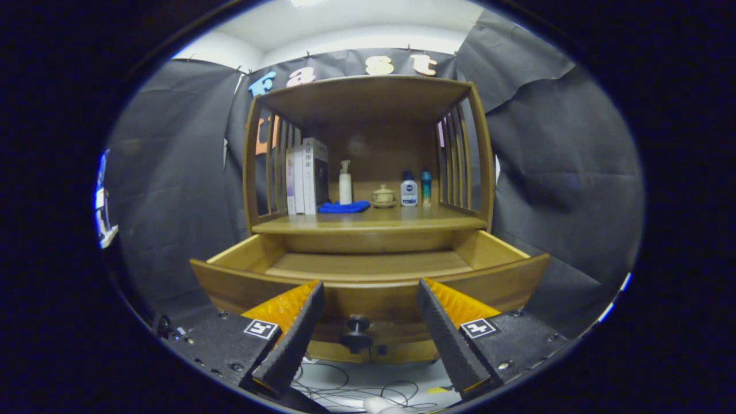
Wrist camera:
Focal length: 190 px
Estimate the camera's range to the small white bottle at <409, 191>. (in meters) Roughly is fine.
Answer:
Estimated at 0.65 meters.
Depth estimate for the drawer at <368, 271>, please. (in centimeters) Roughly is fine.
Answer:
That's 38 centimeters.
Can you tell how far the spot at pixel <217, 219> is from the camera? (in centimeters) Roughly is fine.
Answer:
Its depth is about 86 centimeters.
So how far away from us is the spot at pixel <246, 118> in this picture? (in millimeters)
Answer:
Its depth is about 916 millimeters.
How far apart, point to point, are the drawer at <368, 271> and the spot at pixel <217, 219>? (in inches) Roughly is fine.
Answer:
Roughly 43 inches in a straight line.
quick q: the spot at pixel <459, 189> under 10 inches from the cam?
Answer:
no
